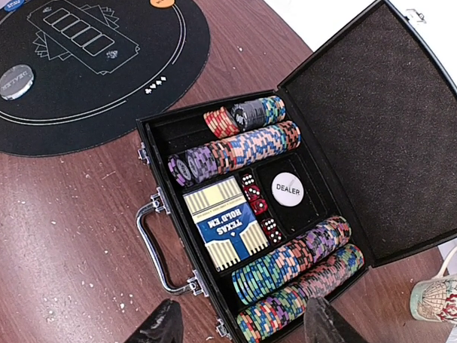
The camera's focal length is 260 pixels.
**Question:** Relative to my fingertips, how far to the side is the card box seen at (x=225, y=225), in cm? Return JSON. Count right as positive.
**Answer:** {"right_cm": -1.7}

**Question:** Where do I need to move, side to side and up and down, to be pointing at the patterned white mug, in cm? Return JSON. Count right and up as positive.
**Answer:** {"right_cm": 31.7, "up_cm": -20.7}

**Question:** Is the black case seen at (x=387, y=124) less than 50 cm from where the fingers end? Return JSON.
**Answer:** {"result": true}

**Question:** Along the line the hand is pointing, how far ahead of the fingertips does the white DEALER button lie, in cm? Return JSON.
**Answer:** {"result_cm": 23.7}

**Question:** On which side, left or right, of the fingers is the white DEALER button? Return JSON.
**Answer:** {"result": "right"}

